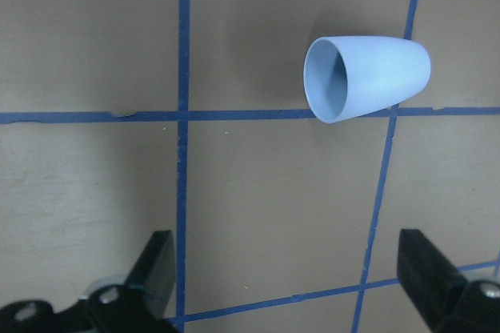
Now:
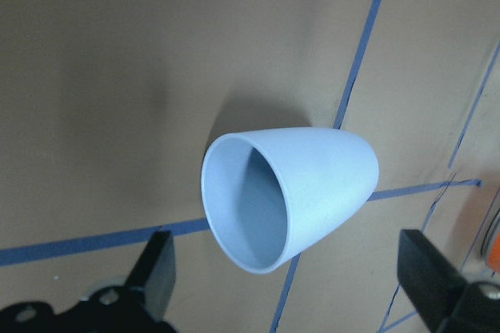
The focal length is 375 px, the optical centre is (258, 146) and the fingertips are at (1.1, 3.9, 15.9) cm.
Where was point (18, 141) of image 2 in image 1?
[206, 50]
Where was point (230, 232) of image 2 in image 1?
[321, 104]
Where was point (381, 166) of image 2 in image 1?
[458, 79]
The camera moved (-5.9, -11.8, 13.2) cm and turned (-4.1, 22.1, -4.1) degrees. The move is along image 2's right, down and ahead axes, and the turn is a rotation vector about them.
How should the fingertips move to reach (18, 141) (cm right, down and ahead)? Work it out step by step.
Match in image 1: (206, 50)
Lens distortion: small
Without the rotation = (206, 50) rotated by (4.1, -22.1, 4.1) degrees = (48, -5)
Shift in y = -5 - 141 = -146 px
Pixels from centre = -5 - 146 = -151 px
Depth = (focal length * move down - pixels from centre * move ahead) / shift = (375 * (-11.8) - (-151) * 13.2) / (-146) = (-4425 - (-1993.2)) / (-146) = -2431.8 / (-146) = 16.7 cm
Right of the camera = (x - centre x) * depth / focal length = (18 - 258) * 16.7 / 375 = -10.7 cm
Down from the camera = (y - centre y) * depth / focal length = (141 - 146) * 16.7 / 375 = -0.2 cm
From the fingertips = (right, down, depth) - fingertips = (-10.7, -0.2, 16.7) - (1.1, 3.9, 15.9) = (-11.8, -4.1, 0.8) cm
Between the fingers? no
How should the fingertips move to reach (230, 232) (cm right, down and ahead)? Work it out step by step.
Match in image 1: (321, 104)
Lens distortion: small
Without the rotation = (321, 104) rotated by (4.1, -22.1, 4.1) degrees = (178, 75)
Shift in y = 75 - 232 = -157 px
Pixels from centre = 75 - 146 = -71 px
Depth = (focal length * move down - pixels from centre * move ahead) / shift = (375 * (-11.8) - (-71) * 13.2) / (-157) = (-4425 - (-937.2)) / (-157) = -3487.8 / (-157) = 22.2 cm
Right of the camera = (x - centre x) * depth / focal length = (230 - 258) * 22.2 / 375 = -1.7 cm
Down from the camera = (y - centre y) * depth / focal length = (232 - 146) * 22.2 / 375 = 5.1 cm
From the fingertips = (right, down, depth) - fingertips = (-1.7, 5.1, 22.2) - (1.1, 3.9, 15.9) = (-2.8, 1.2, 6.3) cm
Between the fingers? no
